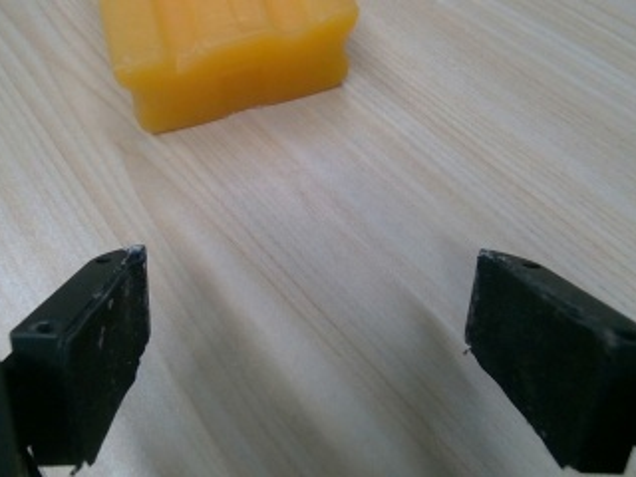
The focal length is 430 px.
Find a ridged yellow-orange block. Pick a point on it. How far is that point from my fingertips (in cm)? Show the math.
Where the fingertips would meet: at (299, 263), depth ~ 11.2 cm
Ridged yellow-orange block: at (215, 56), depth ~ 12.4 cm
Ahead = object depth - fingertip depth = 12.4 - 11.2 = 1.2 cm
Right of the fingertips ~ -2.3 cm
Down from the fingertips ~ -5.9 cm
Straight-line distance = sqrt(ahead**2 + right**2 + down**2) = sqrt(1.2**2 + (-2.3)**2 + (-5.9)**2) = 6.4 cm
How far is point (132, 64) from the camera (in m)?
0.122
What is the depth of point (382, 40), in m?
0.158
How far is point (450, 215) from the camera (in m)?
0.134
